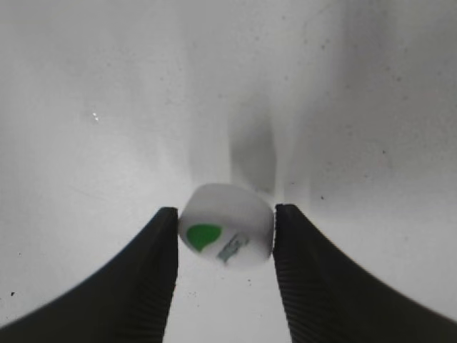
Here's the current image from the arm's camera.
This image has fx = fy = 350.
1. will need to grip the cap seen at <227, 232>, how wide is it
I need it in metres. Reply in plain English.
It's about 0.03 meters across.
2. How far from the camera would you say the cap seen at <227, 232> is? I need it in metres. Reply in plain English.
0.11 meters, roughly.
